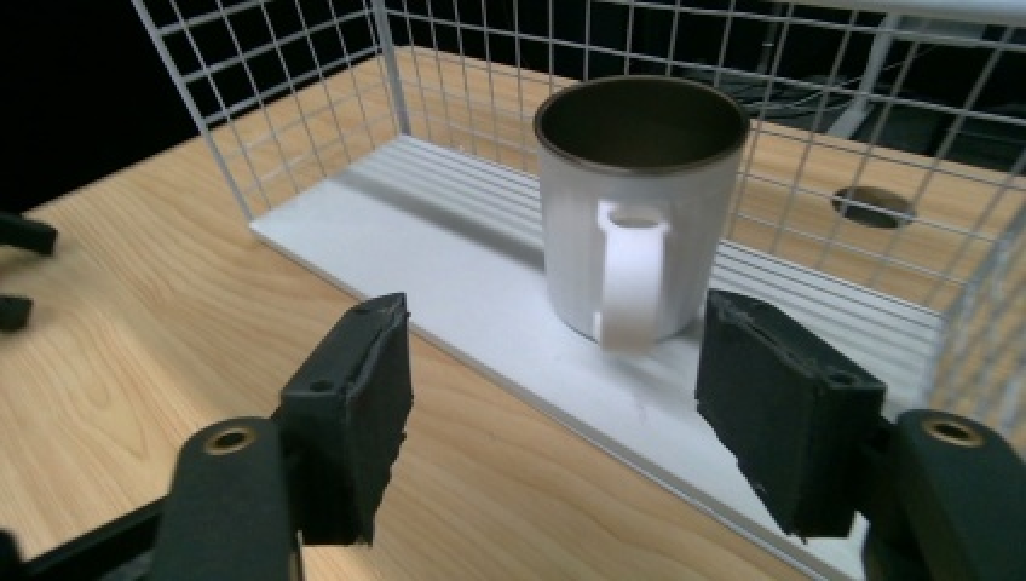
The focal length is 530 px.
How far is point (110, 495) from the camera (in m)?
0.24
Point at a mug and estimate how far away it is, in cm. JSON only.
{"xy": [642, 136], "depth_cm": 25.5}
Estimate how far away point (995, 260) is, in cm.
22.0
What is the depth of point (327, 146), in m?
0.48
